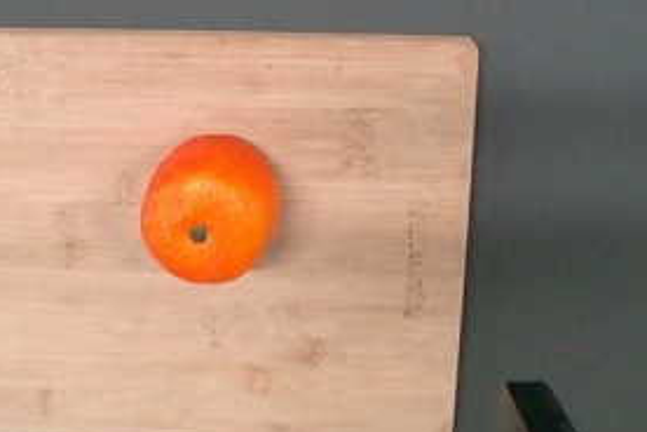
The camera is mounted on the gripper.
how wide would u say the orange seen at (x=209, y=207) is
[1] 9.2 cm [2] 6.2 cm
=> 2
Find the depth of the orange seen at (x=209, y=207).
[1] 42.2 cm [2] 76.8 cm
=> 1
